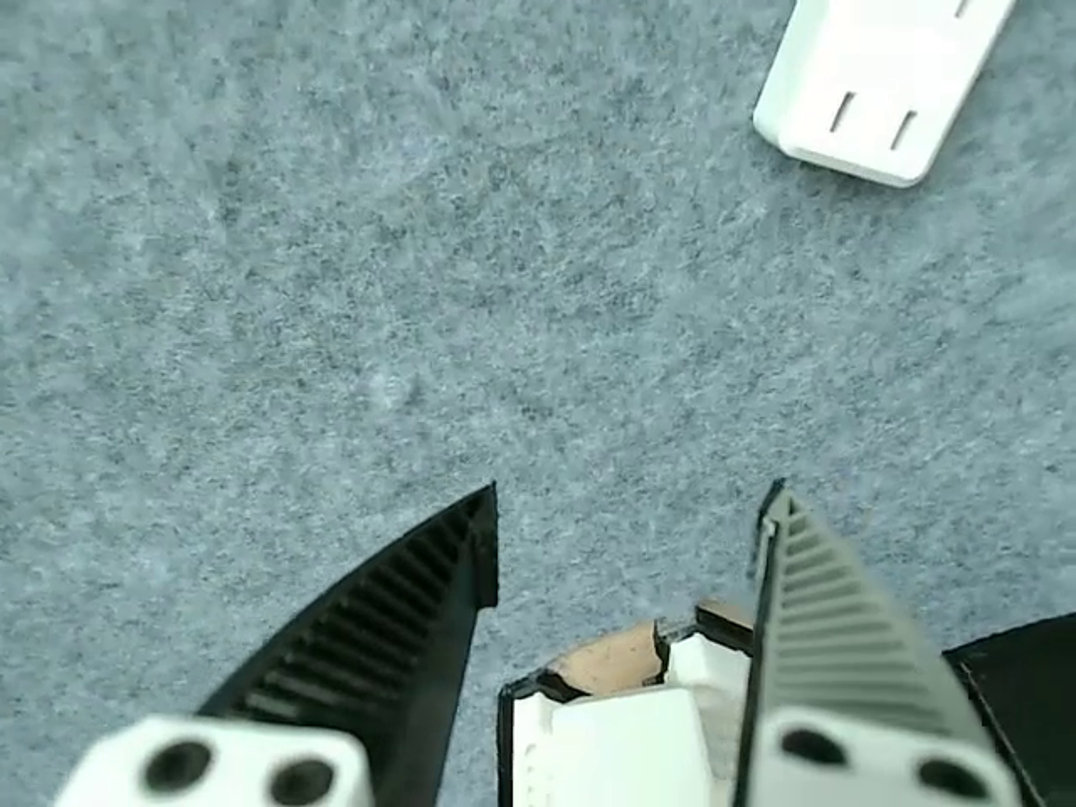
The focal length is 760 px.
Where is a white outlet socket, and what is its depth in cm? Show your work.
Position in the image: (885, 74)
Edges: (785, 33), (962, 102)
Size in the image = √((962 - 785)² + (102 - 33)²) = 190 px
Physical size ≈ 3.3 cm
Depth = focal length · physical size / size in the image = 760 · 3.3 / 190 = 13.2 cm
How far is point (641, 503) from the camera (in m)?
0.203
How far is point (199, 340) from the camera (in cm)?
17.6
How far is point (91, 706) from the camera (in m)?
0.247
